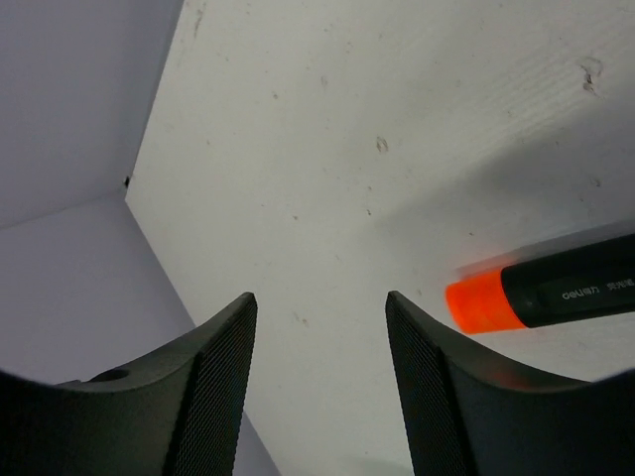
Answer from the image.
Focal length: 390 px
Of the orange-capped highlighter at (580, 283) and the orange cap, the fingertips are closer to the orange cap.
